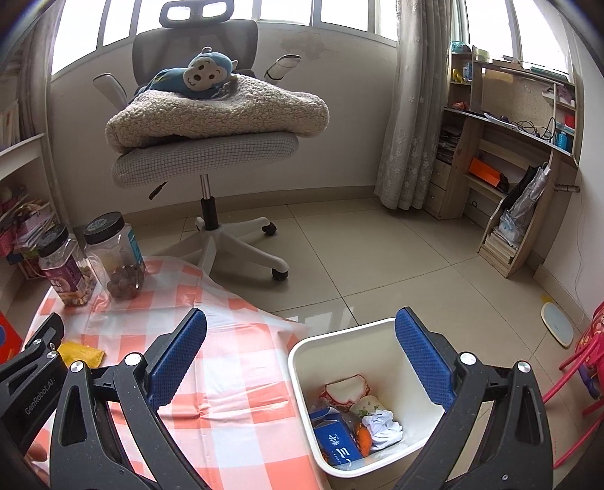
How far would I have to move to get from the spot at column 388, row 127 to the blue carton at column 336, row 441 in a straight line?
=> I'd say 138 centimeters.
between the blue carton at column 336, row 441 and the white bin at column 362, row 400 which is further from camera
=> That's the white bin.
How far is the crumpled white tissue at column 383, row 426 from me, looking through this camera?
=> Close to 34 centimeters.
